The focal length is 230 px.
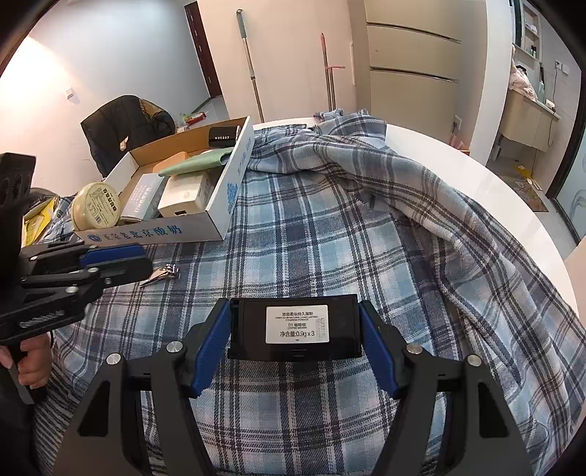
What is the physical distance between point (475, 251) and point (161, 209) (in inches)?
10.04

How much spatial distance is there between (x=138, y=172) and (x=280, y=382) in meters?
0.39

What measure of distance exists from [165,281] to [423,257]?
21.7cm

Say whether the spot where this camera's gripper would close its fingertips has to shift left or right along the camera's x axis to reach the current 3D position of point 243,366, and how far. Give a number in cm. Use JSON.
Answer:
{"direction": "left", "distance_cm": 3.3}

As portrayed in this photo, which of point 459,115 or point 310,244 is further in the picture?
point 459,115

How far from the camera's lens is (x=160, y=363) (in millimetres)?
62

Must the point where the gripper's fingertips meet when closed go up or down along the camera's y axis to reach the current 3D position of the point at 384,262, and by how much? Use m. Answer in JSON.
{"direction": "up", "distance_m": 0.023}

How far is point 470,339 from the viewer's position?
10.0cm

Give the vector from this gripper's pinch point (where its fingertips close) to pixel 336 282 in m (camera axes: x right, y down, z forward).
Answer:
(0.030, -0.010, 0.028)

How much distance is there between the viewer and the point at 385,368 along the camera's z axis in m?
0.07

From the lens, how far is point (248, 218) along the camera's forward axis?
210 mm

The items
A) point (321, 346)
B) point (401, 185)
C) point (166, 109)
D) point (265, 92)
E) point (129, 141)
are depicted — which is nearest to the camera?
point (321, 346)

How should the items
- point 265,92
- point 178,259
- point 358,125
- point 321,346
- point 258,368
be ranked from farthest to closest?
point 265,92, point 358,125, point 178,259, point 258,368, point 321,346

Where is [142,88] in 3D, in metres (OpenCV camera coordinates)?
(-1.759, -1.832, 1.710)

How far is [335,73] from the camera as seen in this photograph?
1.15 meters

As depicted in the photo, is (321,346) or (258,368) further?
(258,368)

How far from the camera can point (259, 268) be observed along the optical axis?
0.17 m

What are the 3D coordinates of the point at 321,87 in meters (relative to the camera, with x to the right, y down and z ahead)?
(0.198, -1.057, 1.241)

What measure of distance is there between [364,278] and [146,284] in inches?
7.53

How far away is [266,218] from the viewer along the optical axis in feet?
0.68

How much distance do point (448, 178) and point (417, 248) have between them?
0.442ft

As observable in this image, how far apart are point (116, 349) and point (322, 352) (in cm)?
18.1

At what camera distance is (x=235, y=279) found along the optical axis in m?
0.17

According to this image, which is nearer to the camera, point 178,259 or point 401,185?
point 401,185

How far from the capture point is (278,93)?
1.30 m

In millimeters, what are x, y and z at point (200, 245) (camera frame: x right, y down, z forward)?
(-85, 1, 197)

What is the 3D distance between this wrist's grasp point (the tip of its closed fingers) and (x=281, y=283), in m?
0.04
